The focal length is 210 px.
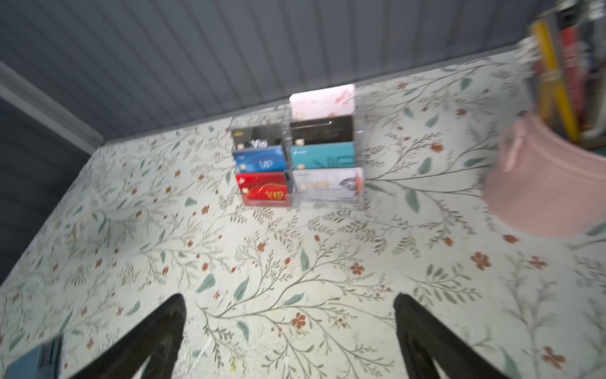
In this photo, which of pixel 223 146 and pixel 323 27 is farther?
pixel 223 146

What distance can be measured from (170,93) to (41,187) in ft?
1.469

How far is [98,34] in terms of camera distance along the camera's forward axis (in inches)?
17.29

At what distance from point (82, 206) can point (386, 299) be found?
693 mm

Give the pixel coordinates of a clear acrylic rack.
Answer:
(295,157)

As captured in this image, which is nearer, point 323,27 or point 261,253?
point 261,253

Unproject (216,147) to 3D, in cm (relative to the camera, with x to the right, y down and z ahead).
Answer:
(-17.1, -8.0, 47.9)

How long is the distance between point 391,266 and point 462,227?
92 mm

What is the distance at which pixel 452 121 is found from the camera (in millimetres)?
322

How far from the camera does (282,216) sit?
1.094ft

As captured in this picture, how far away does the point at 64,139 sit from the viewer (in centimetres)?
64.3

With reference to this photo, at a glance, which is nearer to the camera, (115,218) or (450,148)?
(450,148)

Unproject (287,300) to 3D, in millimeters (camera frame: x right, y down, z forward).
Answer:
(-7, 137, 269)

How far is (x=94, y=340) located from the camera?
327 mm

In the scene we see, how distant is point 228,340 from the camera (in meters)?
0.265

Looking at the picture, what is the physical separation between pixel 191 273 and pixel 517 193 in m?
0.415

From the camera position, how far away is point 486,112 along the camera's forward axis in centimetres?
31.1

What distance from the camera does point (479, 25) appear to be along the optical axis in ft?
1.200
